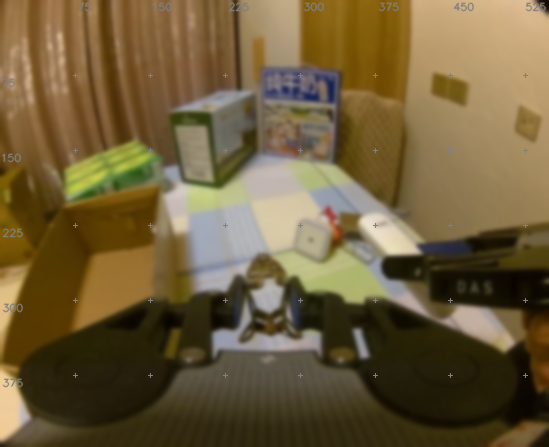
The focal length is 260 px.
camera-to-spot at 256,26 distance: 0.945 meters.
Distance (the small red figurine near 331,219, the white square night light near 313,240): 0.065 meters.
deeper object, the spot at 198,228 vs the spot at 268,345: The spot at 198,228.
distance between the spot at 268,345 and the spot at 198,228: 0.297 meters.
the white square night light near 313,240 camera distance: 0.441 meters.
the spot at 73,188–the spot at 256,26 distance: 1.021 meters.
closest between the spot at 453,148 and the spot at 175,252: The spot at 175,252.
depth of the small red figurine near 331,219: 0.475 meters.
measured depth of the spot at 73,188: 0.488 meters.
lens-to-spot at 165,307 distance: 0.089 meters.
